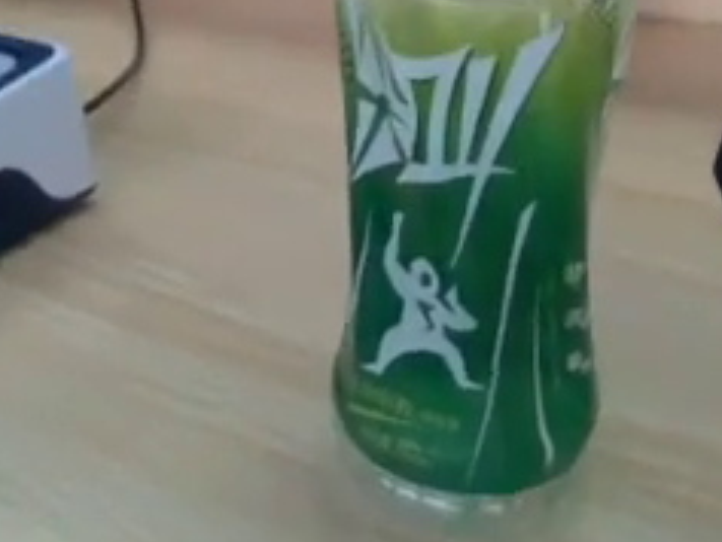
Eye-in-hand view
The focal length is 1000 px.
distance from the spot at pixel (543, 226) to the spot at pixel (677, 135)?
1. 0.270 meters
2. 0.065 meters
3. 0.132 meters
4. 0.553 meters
1. 0.270 meters

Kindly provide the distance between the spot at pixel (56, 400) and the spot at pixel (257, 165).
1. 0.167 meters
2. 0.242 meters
1. 0.167 meters

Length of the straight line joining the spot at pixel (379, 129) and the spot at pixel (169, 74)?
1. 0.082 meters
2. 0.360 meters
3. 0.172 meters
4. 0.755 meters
2. 0.360 meters

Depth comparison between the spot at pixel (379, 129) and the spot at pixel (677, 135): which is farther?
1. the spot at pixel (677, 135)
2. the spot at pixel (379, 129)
1. the spot at pixel (677, 135)

